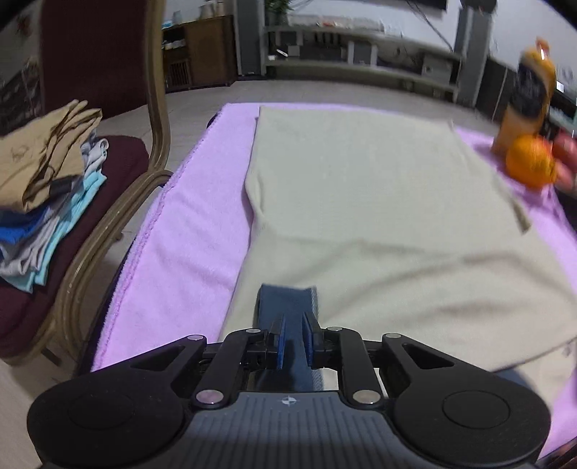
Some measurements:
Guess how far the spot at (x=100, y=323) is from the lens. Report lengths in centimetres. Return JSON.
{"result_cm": 20.9}
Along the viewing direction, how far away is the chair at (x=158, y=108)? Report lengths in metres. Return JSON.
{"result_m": 0.351}
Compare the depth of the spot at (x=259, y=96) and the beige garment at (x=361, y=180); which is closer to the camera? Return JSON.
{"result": "beige garment at (x=361, y=180)"}
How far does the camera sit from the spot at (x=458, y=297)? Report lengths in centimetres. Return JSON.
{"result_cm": 21.6}
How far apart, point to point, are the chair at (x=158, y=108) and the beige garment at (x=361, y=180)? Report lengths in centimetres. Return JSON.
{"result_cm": 33.6}
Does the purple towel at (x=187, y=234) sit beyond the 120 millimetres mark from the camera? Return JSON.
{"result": true}
